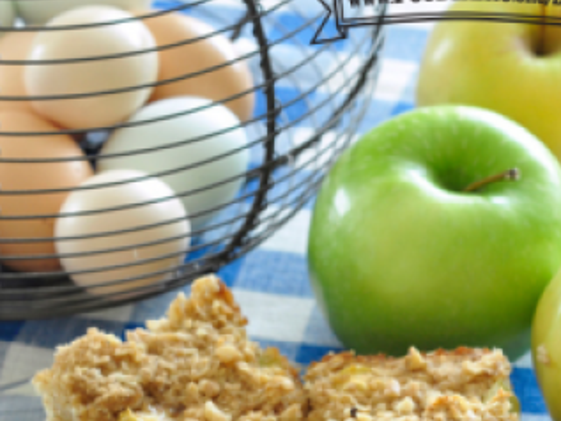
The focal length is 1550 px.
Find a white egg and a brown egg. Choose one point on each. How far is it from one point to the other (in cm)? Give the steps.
White egg: at (184, 151), depth ≈ 49.9 cm
Brown egg: at (199, 64), depth ≈ 52.0 cm
Offset in the image plane ≈ 3.3 cm
Depth offset = 52.0 − 49.9 = 2.1 cm
Distance = √(offset in the image plane² + depth offset²) = √(3.3² + 2.1²) = 3.9 cm
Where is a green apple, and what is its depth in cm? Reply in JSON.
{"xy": [439, 232], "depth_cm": 45.9}
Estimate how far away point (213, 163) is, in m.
0.505
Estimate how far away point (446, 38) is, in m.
0.534
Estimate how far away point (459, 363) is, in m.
0.424
